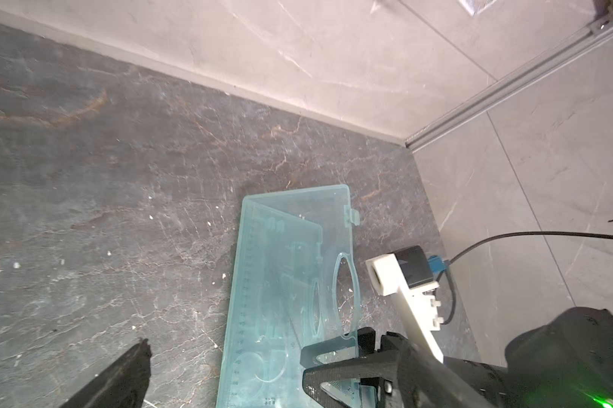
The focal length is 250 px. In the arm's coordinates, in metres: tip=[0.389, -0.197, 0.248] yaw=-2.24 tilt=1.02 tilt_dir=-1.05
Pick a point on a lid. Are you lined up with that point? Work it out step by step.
Lid: at (294, 236)
Where the gripper would land if lowered straight down: (165, 350)
Gap right in the image: about 0.169 m
Gap up in the image: about 0.154 m
Image right, in the arm's axes = (cos(yaw), sin(yaw)) = (cos(-2.24), sin(-2.24)) = (-0.620, -0.784)
Image up, in the arm's axes = (-sin(yaw), cos(yaw)) = (0.784, -0.620)
Move = gap right * image right + gap up * image up = 0.169 * (-0.620, -0.784) + 0.154 * (0.784, -0.620) = (0.016, -0.228) m
New position = tip + move = (0.389, -0.197) + (0.016, -0.228) = (0.405, -0.425) m
Length of the move = sqrt(0.016^2 + (-0.228)^2) = 0.229 m
Lined up (within 0.02 m)? 0.229 >= 0.02, so no
